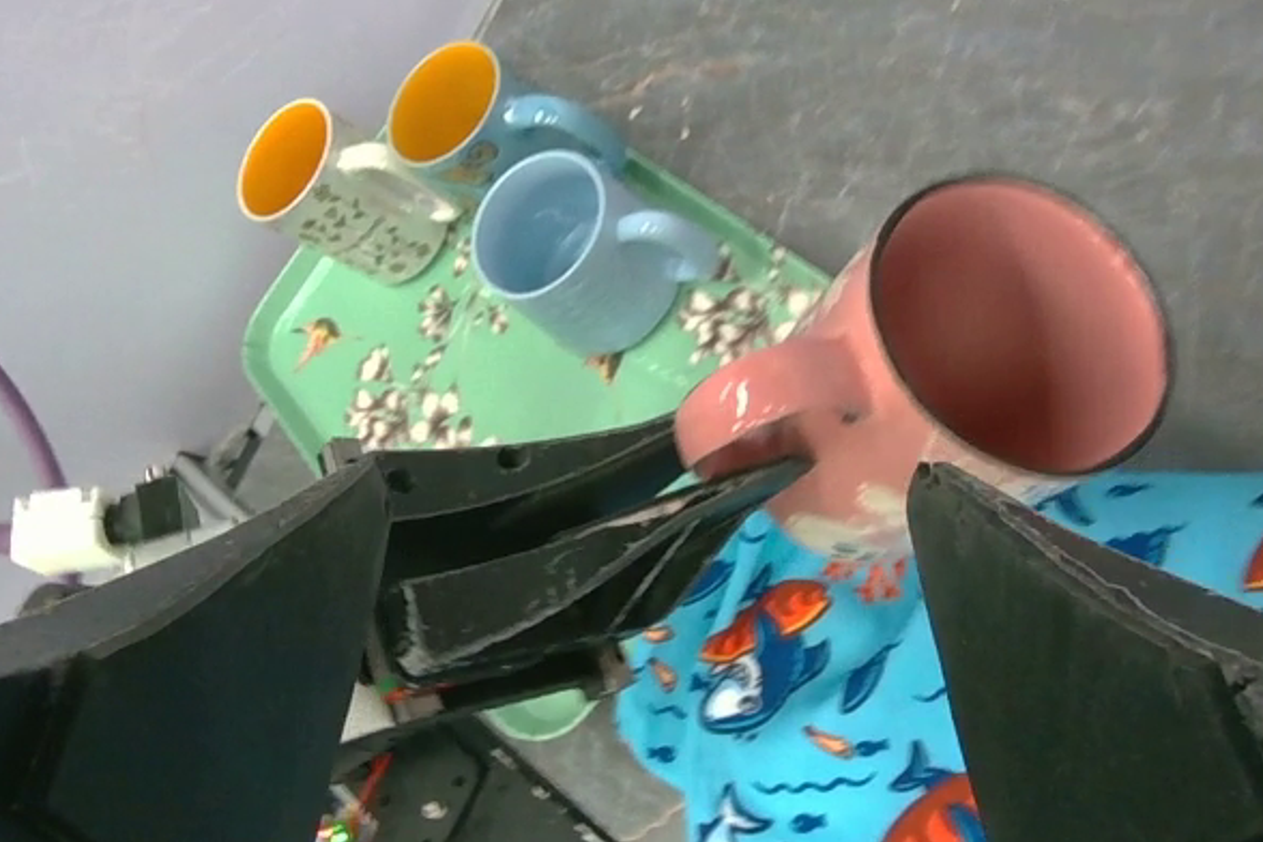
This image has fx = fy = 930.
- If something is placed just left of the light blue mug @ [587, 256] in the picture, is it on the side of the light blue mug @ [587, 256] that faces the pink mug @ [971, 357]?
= no
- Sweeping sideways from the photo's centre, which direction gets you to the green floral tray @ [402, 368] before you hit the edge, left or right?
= left
